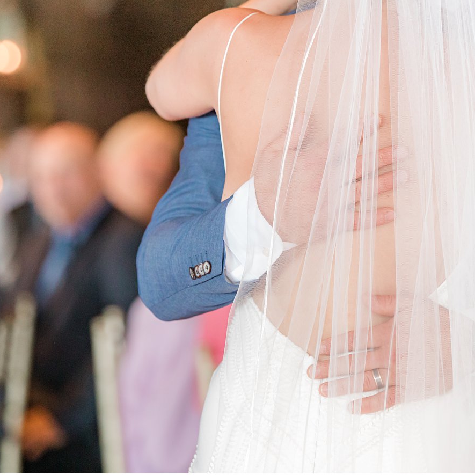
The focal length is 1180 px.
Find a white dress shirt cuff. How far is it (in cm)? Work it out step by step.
Position in the image: (249, 238)
Endpoints: (245, 182), (252, 279)
Apparent span = sqrt((252 - 245)^2 + (279 - 182)^2) = 97 px
Actual span: about 10.5 cm
Distance = focal length * actual span / apparent span = 1180 * 10.5 / 97 = 127.7 cm
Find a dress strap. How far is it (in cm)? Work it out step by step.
Position in the image: (219, 85)
Endpoints: (224, 168), (249, 13)
Apparent span = sqrt((249 - 224)^2 + (168 - 13)^2) = 157 px
Actual span: about 17.8 cm
Distance = focal length * actual span / apparent span = 1180 * 17.8 / 157 = 133.8 cm
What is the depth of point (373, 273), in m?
1.237
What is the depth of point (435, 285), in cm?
120.8
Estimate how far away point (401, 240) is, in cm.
121.6
